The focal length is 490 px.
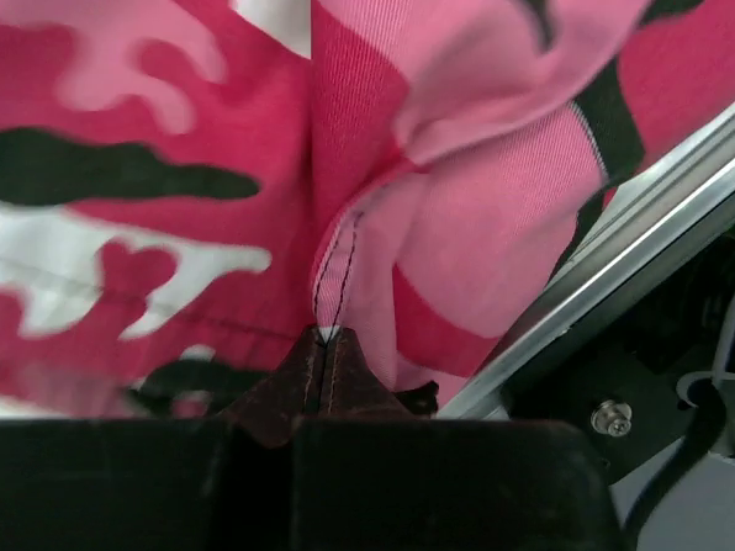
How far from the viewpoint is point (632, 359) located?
0.180 meters

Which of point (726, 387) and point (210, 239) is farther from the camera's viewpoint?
point (726, 387)

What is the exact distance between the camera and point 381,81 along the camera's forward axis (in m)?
0.116

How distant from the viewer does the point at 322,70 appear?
117 millimetres

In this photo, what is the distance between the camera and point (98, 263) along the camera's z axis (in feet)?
0.442

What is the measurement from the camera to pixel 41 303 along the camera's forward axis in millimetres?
136

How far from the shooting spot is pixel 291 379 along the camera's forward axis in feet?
0.328

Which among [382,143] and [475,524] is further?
[382,143]

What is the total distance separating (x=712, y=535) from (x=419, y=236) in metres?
0.225

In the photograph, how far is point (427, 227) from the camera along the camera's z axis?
0.143 meters

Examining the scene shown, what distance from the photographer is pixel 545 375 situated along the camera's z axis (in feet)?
0.586

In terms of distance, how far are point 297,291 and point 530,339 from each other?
0.282 ft

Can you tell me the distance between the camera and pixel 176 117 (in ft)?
0.415

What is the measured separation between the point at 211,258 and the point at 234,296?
0.015 m

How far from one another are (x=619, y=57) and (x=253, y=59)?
9.7 cm

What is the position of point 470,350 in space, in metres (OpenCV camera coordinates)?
(0.034, 0.025, 0.162)

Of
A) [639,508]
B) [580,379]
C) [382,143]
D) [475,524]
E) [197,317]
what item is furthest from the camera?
[639,508]

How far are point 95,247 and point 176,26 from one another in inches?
2.47

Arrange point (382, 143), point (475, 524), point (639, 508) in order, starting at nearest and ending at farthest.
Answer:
point (475, 524) → point (382, 143) → point (639, 508)

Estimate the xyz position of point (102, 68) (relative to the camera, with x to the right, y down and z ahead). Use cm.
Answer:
(-6.6, -5.2, 11.9)

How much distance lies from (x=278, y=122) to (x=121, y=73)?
0.133ft

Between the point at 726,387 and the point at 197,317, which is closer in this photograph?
the point at 197,317

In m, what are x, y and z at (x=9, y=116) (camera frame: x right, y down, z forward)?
(-0.090, -0.040, 0.118)
